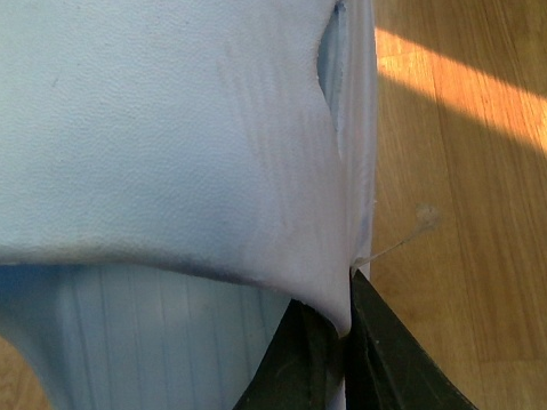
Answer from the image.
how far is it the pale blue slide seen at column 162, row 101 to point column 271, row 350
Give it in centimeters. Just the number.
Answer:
4.2
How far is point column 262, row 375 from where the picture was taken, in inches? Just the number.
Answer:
2.6
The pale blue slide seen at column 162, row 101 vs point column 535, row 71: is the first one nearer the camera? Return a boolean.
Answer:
true
